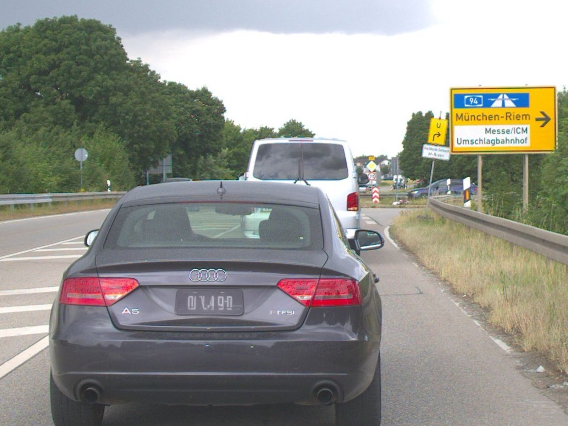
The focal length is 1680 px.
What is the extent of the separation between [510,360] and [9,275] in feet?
35.6

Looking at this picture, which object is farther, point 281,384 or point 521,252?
point 521,252

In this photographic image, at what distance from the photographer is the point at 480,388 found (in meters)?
11.3

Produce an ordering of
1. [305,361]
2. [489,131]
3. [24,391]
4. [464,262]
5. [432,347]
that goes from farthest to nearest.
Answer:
[489,131] > [464,262] > [432,347] > [24,391] > [305,361]

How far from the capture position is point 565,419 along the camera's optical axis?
10094mm

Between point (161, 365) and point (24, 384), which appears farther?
point (24, 384)

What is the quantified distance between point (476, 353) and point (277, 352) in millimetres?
5320

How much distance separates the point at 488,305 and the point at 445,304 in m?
0.58

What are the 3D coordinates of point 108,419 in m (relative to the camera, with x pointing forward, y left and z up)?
(9.38, 0.98, -1.14)

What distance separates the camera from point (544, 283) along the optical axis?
17.9 m

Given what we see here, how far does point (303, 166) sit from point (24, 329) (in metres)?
10.5

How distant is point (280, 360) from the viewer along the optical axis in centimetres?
824

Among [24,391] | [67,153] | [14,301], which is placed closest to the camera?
[24,391]

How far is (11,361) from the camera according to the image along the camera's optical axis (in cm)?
1288

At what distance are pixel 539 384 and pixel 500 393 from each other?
2.14ft

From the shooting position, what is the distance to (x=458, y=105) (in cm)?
3748

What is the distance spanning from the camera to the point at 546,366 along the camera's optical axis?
41.1 feet

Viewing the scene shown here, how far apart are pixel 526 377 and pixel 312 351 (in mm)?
4019

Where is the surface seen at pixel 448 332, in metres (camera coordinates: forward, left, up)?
(15.26, -1.50, -1.08)

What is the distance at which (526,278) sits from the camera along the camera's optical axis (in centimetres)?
1897

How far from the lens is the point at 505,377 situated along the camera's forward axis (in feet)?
39.2

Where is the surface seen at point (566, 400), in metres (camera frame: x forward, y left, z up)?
(10.77, -1.81, -1.19)

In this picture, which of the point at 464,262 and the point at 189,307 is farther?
the point at 464,262
